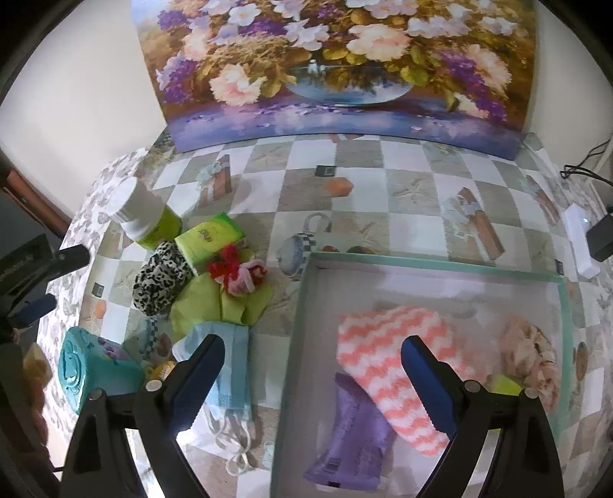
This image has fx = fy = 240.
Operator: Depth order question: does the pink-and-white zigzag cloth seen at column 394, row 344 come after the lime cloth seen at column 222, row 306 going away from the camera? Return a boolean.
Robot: false
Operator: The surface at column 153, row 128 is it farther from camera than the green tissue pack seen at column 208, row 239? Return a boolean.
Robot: true
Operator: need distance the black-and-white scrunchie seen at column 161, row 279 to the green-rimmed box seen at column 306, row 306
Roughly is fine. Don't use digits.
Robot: six inches
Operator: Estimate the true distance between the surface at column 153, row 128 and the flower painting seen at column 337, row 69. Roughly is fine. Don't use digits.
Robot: seventeen inches
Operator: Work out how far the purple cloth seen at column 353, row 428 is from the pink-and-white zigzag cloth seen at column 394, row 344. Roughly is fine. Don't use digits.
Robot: three inches
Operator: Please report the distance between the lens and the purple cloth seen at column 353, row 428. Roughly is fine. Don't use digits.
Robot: six inches
